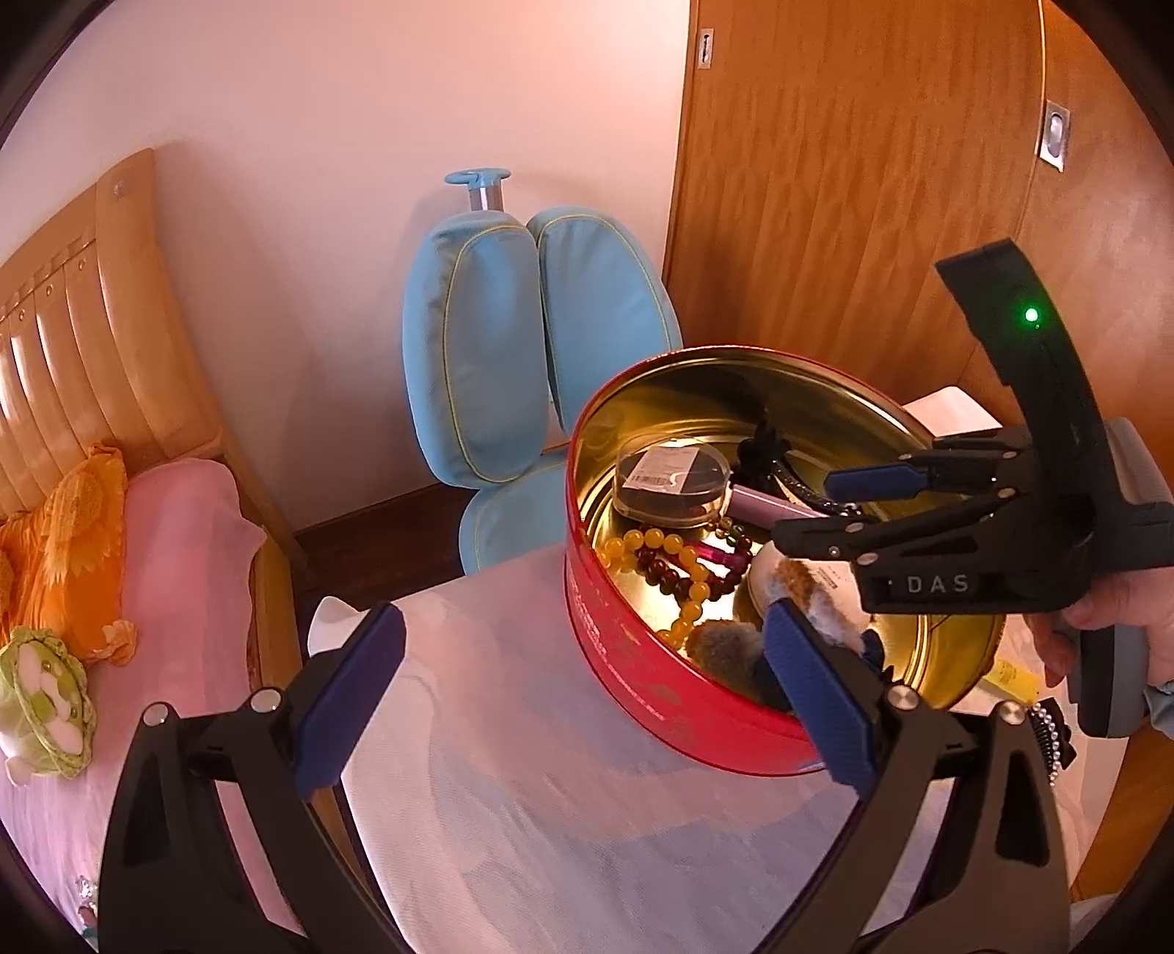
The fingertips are 11.0 centimeters off the work surface.
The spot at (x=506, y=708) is 0.0 centimeters above the work surface.
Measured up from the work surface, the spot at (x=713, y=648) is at 3.3 centimeters.
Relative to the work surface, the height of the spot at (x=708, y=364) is 6.7 centimeters.
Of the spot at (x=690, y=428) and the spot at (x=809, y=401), the spot at (x=809, y=401) is higher.
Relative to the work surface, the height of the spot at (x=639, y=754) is 0.0 centimeters.
